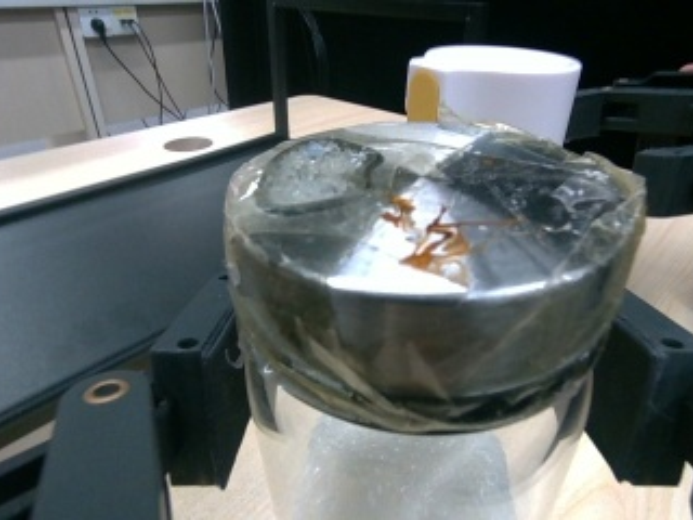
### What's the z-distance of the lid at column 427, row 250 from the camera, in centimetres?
5.4 cm

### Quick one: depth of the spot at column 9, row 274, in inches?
10.6 in

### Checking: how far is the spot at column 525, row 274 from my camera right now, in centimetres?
5.0 cm

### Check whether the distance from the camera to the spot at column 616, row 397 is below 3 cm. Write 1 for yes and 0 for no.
0

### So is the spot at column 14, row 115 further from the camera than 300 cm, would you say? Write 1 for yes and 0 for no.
0

